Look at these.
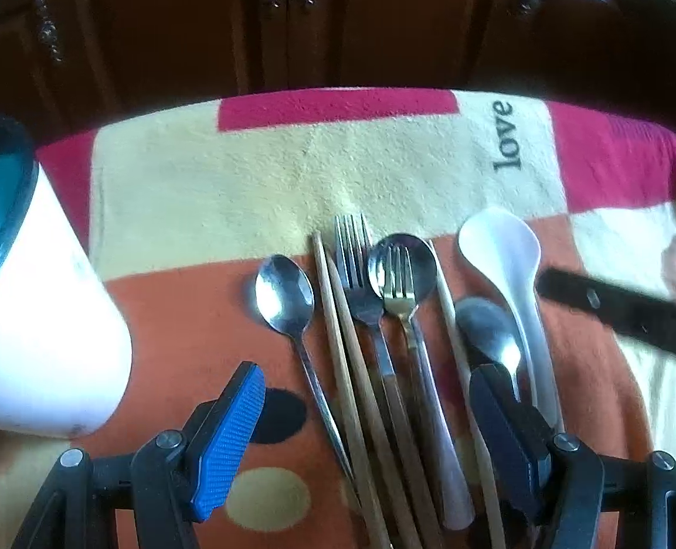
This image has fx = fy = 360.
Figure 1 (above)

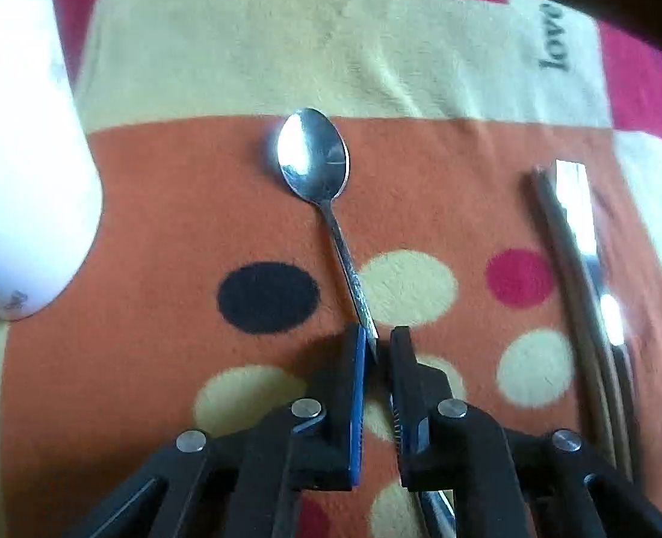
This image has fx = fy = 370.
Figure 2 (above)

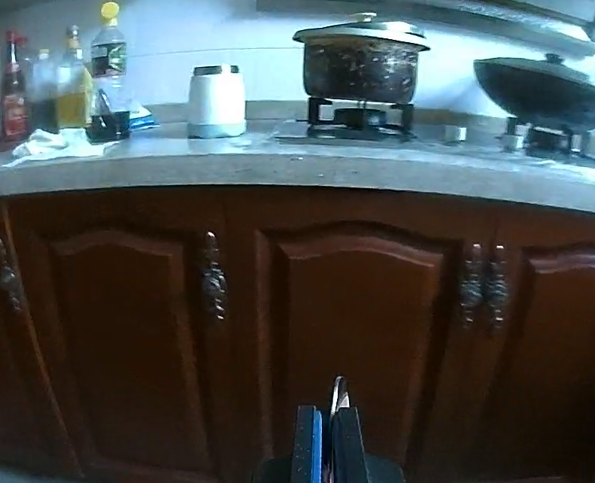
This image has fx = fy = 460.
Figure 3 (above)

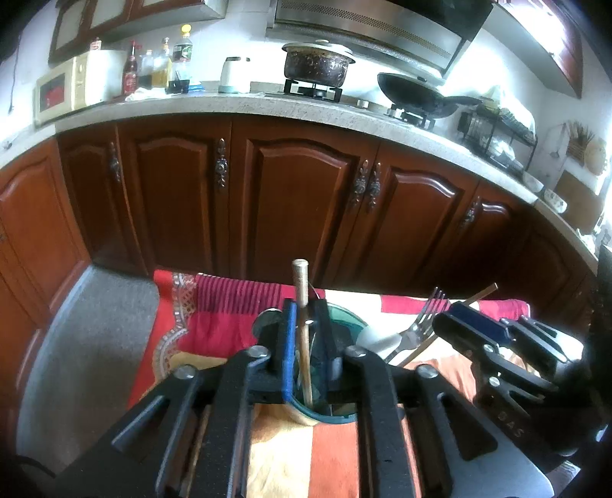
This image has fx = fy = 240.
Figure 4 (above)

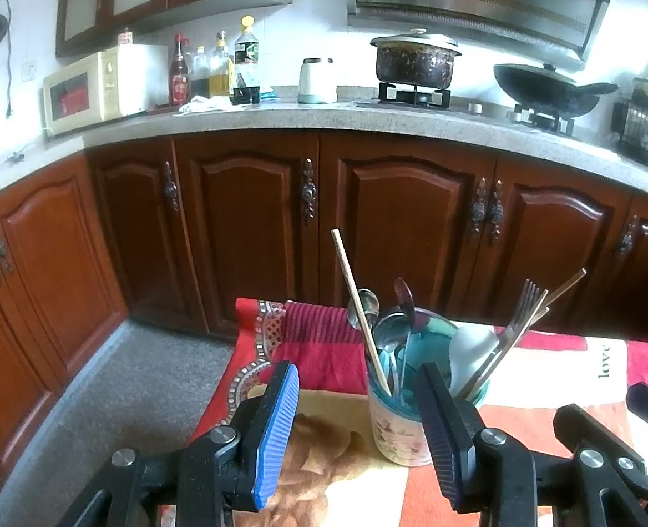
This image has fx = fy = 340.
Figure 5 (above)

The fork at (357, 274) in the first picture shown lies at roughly 204 mm from the camera.
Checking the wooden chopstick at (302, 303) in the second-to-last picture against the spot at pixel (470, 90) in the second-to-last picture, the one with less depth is the wooden chopstick at (302, 303) in the second-to-last picture.
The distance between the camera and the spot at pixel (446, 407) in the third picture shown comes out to 771 mm.
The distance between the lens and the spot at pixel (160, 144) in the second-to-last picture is 551 mm.
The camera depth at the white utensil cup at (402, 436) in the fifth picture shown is 275 mm.
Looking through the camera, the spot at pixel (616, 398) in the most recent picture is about 336 mm away.
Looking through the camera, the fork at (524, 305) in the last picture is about 253 mm away.
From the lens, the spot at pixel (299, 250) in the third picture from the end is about 691 mm away.
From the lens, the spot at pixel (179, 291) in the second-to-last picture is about 337 mm away.
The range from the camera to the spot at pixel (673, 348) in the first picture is 75 mm.
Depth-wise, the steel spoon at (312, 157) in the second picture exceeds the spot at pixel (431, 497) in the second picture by 48 mm.
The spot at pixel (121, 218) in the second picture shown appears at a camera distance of 142 mm.
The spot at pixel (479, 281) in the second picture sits 142 mm from the camera.
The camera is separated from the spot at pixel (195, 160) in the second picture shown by 155 mm.
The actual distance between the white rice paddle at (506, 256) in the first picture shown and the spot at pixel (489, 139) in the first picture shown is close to 86 mm.
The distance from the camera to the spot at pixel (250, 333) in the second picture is 127 mm.
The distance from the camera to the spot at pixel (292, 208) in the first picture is 217 mm.
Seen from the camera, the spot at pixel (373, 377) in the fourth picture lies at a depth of 65 mm.
